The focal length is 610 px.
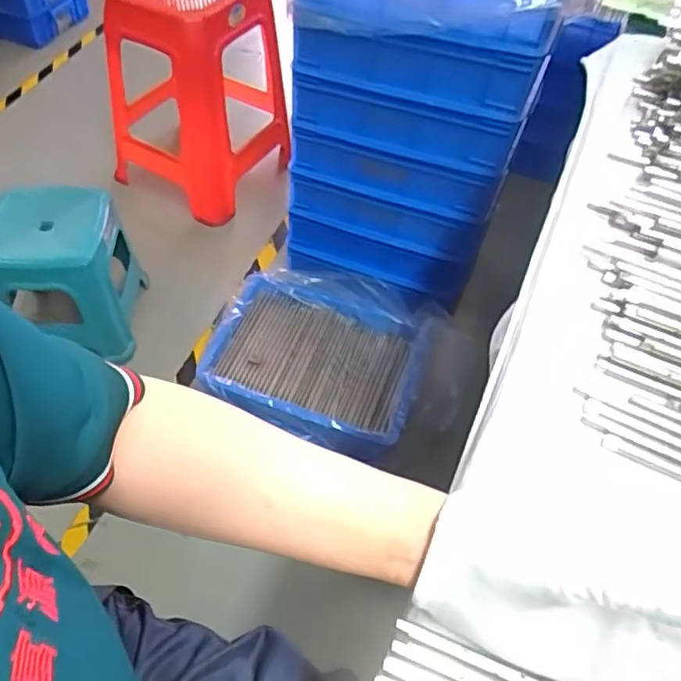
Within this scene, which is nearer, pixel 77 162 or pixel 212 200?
pixel 212 200

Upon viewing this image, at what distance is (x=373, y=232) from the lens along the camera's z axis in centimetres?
127.4

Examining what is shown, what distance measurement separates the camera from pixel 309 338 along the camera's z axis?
4.266 feet

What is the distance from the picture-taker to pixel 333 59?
1.072 meters

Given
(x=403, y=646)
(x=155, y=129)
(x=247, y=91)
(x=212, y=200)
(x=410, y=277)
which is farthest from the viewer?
(x=155, y=129)

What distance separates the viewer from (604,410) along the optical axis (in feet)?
1.338

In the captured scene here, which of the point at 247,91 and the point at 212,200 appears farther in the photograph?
the point at 247,91

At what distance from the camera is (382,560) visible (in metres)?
0.308

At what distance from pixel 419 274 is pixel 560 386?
2.900 ft

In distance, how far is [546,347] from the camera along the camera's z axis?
436 millimetres

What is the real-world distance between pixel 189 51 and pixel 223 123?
166 millimetres

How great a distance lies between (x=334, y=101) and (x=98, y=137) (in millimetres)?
1585

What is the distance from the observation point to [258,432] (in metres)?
0.334

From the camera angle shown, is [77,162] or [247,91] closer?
[247,91]

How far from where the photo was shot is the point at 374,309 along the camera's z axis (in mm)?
1314

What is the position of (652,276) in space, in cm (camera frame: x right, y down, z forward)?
(21.8, -4.4, 46.8)

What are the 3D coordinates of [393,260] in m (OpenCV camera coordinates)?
(0.100, -0.162, 1.294)

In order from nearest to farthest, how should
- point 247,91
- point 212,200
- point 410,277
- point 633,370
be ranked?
1. point 633,370
2. point 410,277
3. point 212,200
4. point 247,91

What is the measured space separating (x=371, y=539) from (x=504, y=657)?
8.4cm

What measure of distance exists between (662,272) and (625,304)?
46mm

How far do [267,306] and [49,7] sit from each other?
5.358 feet

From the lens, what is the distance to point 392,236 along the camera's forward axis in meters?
1.261

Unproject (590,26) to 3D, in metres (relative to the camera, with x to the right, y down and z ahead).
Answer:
(0.470, -0.603, 1.290)
